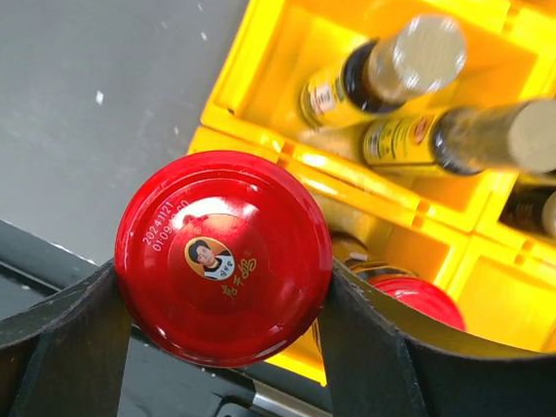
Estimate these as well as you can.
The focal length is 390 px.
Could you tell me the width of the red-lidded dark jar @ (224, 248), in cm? 6.4 cm.
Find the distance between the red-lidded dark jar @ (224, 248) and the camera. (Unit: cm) 11.2 cm.
